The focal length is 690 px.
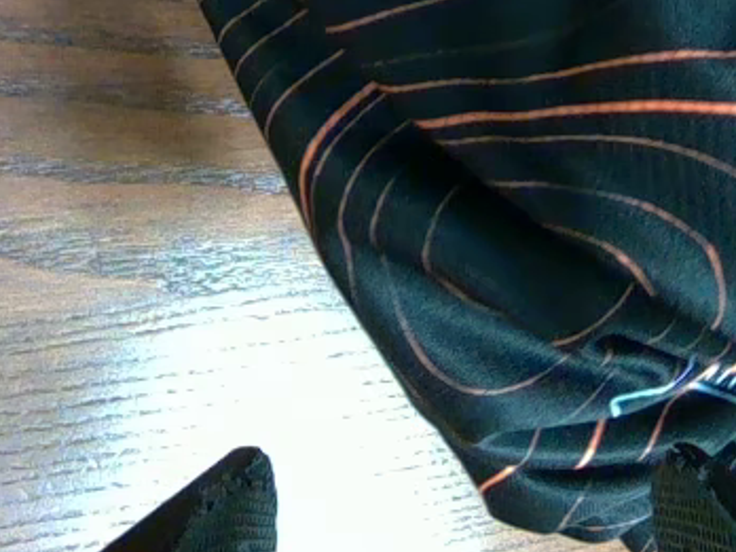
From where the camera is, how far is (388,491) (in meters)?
0.171

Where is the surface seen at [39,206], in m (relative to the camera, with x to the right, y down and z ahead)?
(-0.060, -0.013, 0.136)

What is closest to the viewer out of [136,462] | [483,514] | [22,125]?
[22,125]

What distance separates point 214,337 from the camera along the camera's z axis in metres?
0.150

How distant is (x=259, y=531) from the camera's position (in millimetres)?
94

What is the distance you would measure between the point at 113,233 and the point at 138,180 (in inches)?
0.45

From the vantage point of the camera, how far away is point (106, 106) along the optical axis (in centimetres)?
13.3

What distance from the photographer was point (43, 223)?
0.449 ft

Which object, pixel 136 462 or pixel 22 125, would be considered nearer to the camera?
pixel 22 125

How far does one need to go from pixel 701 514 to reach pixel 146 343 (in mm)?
111

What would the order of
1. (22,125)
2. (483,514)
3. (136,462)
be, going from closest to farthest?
(22,125) → (136,462) → (483,514)

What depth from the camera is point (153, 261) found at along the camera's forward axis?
14.3 centimetres

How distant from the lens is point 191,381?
15.2cm

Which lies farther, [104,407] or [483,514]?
[483,514]

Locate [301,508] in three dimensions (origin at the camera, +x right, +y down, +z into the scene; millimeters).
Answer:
(-15, 54, 167)

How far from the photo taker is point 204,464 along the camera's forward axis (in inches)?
6.24

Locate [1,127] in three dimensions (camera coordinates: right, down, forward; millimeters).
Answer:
(-64, -27, 130)

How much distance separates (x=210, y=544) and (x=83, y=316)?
0.262 feet

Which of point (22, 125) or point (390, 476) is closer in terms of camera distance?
point (22, 125)

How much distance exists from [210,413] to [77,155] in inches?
2.34

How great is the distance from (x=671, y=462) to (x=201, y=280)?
0.097 m

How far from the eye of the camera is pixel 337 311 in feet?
0.506

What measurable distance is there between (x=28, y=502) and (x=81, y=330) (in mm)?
38
